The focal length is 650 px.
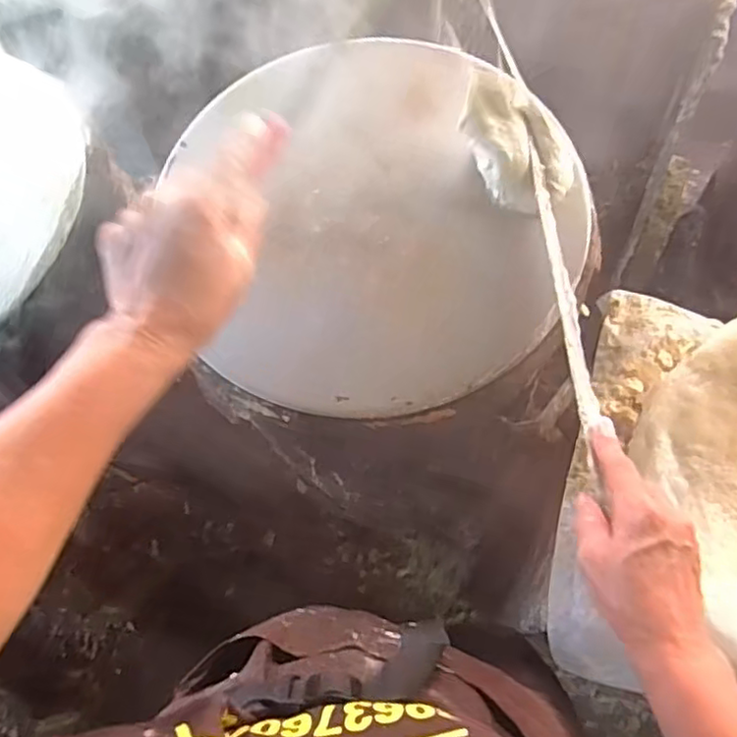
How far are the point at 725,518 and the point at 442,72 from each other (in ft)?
1.547

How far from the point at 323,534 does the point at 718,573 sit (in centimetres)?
91.6

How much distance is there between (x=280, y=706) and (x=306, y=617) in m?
0.119

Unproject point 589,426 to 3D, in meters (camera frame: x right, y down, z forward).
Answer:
(0.155, 0.041, 0.452)

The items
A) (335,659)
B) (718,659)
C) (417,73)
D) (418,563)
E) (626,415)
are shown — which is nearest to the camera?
(718,659)

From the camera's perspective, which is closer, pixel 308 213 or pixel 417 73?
pixel 308 213

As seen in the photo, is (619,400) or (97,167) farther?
(619,400)

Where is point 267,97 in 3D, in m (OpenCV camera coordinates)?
(-0.093, -0.249, 0.601)

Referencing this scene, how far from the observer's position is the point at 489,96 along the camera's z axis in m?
0.542

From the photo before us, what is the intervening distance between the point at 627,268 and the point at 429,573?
2.314ft

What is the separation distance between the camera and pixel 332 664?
0.398 m

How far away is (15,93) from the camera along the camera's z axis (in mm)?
628

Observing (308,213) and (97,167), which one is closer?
(308,213)

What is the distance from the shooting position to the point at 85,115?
24.50 inches

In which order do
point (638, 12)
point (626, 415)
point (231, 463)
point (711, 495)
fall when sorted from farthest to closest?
point (231, 463)
point (638, 12)
point (626, 415)
point (711, 495)

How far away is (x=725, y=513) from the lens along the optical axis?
543 millimetres

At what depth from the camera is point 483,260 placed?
1.715 ft

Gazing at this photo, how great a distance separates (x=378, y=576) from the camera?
4.218 ft

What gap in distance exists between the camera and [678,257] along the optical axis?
53.62 inches

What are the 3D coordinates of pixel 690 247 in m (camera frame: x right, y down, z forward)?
(0.668, -0.252, 1.337)

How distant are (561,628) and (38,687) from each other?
1.134 m

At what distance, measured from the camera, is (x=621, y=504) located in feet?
1.305

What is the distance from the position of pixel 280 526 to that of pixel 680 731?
1.085 m
